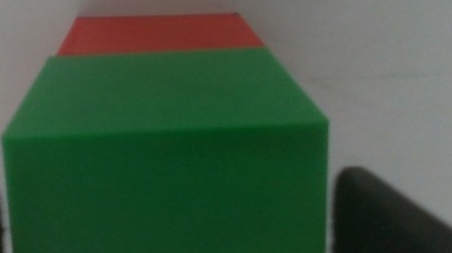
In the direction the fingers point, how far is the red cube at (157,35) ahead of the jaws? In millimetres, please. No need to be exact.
Around 58 mm

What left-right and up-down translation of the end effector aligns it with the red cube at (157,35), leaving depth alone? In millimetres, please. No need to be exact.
Left 3 mm, then up 20 mm

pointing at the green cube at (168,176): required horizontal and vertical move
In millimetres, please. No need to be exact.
Left 2 mm, then up 20 mm

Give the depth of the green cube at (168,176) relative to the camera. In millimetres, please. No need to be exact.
Around 99 mm

